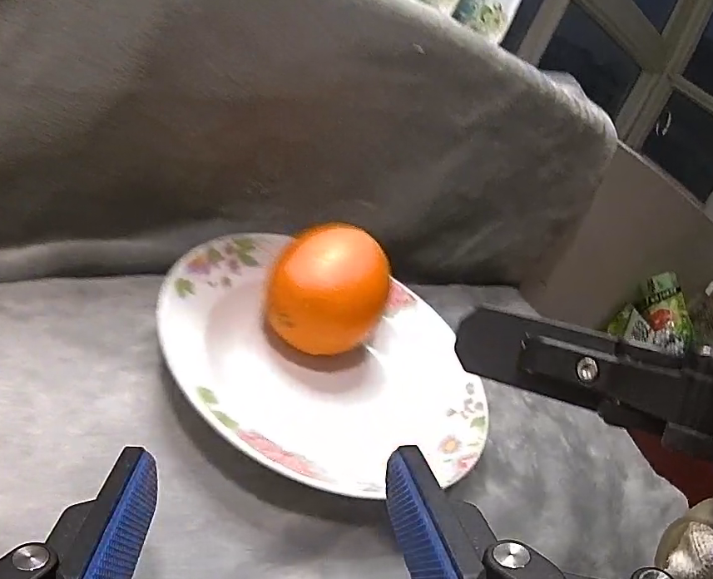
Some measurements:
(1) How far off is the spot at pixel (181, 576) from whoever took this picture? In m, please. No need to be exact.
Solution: Approx. 0.15 meters
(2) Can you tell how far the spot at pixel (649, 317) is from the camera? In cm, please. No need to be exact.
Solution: Approx. 69 centimeters
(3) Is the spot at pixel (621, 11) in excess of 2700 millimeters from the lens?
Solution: No
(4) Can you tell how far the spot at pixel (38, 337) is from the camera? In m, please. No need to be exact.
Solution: Approx. 0.20 meters
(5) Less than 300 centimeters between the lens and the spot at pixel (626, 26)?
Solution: Yes
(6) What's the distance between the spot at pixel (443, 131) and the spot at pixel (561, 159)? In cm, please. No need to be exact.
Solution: Approx. 13 centimeters
